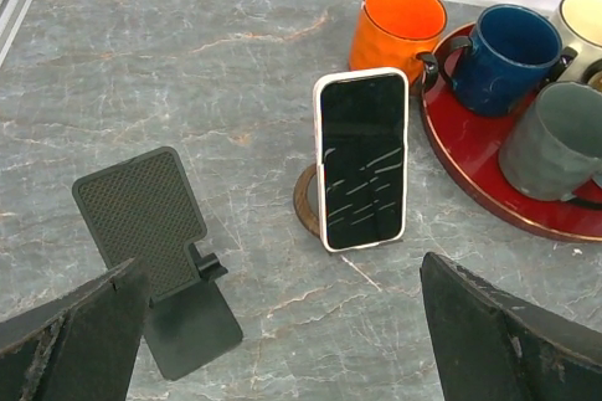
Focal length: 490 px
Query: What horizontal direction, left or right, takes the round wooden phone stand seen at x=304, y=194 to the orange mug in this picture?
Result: Right
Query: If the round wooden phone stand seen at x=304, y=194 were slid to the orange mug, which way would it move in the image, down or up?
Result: Up
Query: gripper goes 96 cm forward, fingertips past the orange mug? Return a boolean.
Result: True
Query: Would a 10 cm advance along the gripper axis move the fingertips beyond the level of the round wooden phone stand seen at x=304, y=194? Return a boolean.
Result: False
